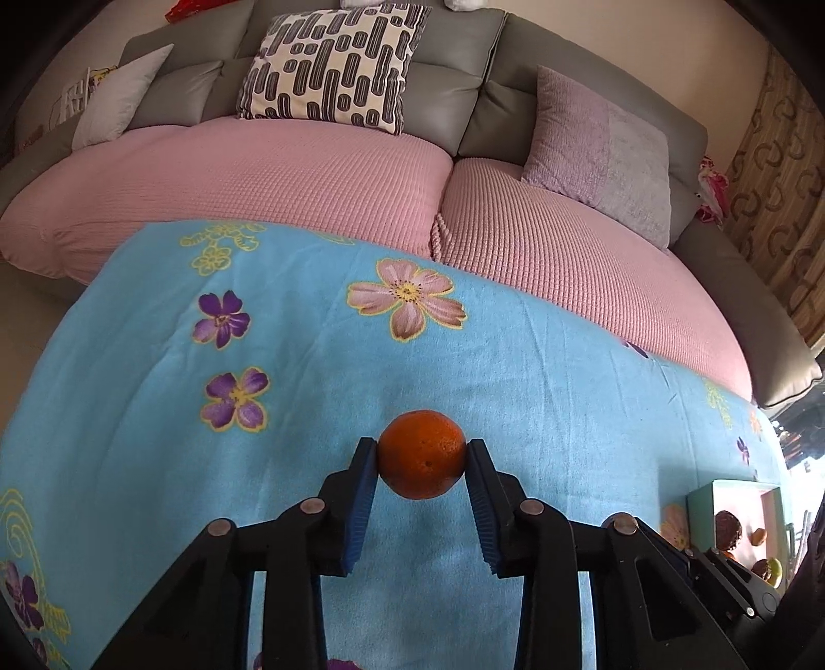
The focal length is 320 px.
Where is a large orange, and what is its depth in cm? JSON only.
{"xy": [422, 447], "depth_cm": 10.9}
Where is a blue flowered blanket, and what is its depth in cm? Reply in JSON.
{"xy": [225, 366], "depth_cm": 16.1}
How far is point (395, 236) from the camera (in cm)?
32.6
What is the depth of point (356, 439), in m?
0.162
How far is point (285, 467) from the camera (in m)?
0.143
